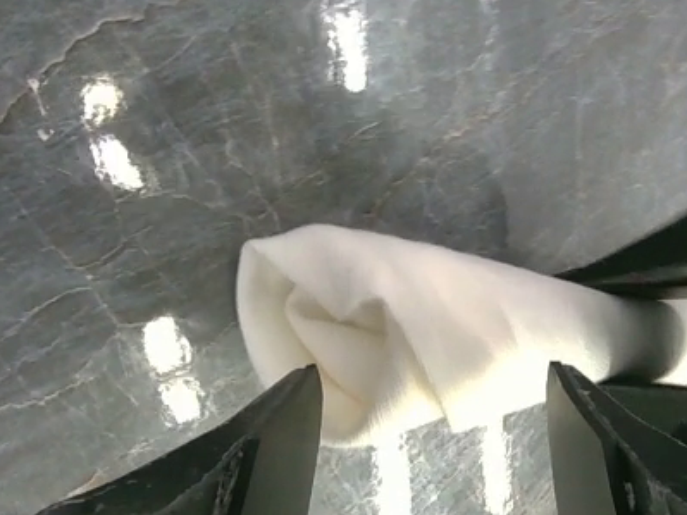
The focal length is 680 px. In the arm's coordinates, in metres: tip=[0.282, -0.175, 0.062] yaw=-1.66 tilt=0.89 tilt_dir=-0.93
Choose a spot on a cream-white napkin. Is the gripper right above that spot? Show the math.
Cream-white napkin: pixel (420, 333)
Spot straight below the gripper: (401, 366)
Offset right in the picture ≈ 0.005 m
Offset up in the picture ≈ 0.008 m
Picture right, in the arm's axes = (cos(yaw), sin(yaw)) = (cos(-1.66), sin(-1.66)) = (-0.089, -0.996)
Picture up, in the arm's axes = (-sin(yaw), cos(yaw)) = (0.996, -0.089)
Move = offset right · picture right + offset up · picture up = 0.005 · (-0.089, -0.996) + 0.008 · (0.996, -0.089) = (0.008, -0.006) m
Target = tip + move = (0.282, -0.175) + (0.008, -0.006) = (0.290, -0.181) m
Length of the move = √(0.008² + (-0.006)²) = 0.010 m
Lined up (within 0.02 m)? 0.010 < 0.02, so yes
